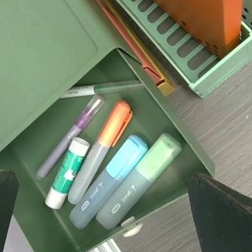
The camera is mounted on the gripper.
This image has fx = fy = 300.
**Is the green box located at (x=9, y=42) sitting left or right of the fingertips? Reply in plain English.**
Relative to the end effector, the green box located at (x=9, y=42) falls on the left.

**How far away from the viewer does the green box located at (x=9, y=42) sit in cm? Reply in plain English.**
The estimated depth of the green box located at (x=9, y=42) from the camera is 27.7 cm.

